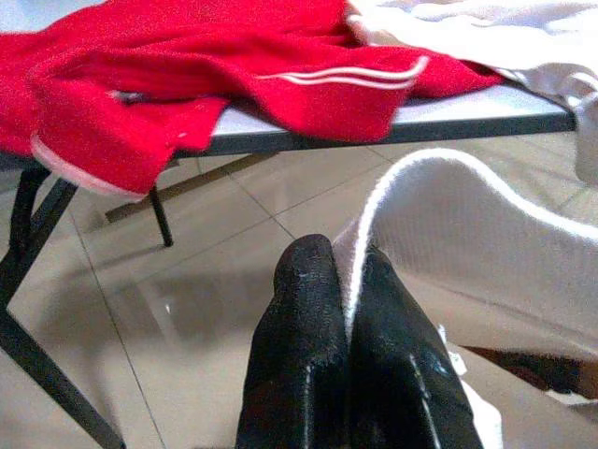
Looking through the camera, the spot at x=96, y=165 is about 0.236 meters away.
Along the camera's viewing axis, the spot at x=410, y=63 is 0.247 meters out.
The estimated depth of the spot at x=579, y=56 from the camera is 0.272 meters.
